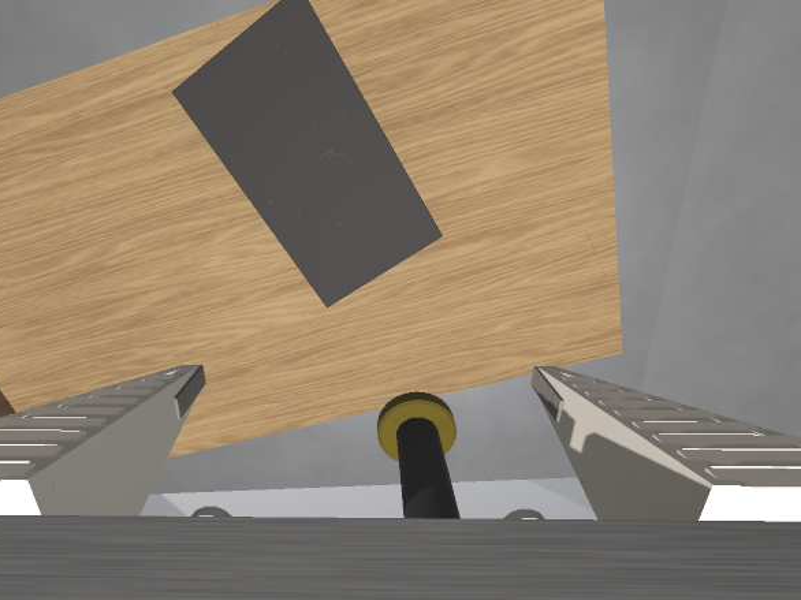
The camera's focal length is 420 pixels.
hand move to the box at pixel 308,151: 5.0 cm left / 5.3 cm up / 28.9 cm forward
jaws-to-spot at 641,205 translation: 25.9 cm right / 0.6 cm up / 32.4 cm forward
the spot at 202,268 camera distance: 42.6 cm
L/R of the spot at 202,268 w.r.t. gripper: left
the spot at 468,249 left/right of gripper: right
